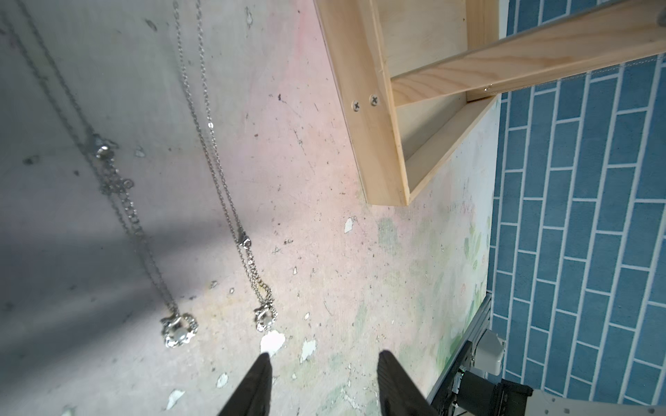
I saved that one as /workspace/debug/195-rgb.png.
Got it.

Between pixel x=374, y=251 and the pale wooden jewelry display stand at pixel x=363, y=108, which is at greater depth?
pixel x=374, y=251
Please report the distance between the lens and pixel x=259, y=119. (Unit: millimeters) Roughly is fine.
130 mm
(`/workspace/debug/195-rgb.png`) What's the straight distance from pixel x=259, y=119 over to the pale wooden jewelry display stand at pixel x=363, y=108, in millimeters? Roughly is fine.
75 mm
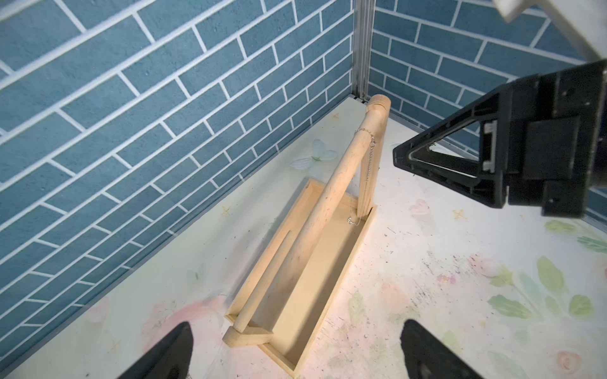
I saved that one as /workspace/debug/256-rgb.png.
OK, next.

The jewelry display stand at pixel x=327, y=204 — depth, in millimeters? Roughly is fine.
186 mm
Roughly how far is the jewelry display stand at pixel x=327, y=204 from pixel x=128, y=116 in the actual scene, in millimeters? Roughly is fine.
349 mm
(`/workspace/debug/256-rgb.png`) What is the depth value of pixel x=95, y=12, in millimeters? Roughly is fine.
257 mm
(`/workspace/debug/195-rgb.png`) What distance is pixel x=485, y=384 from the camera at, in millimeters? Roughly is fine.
424 mm
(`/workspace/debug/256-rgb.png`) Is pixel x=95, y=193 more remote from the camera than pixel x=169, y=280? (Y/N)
N
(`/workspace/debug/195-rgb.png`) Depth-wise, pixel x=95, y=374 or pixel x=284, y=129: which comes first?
pixel x=95, y=374
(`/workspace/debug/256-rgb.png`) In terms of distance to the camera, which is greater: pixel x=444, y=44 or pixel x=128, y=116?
pixel x=444, y=44
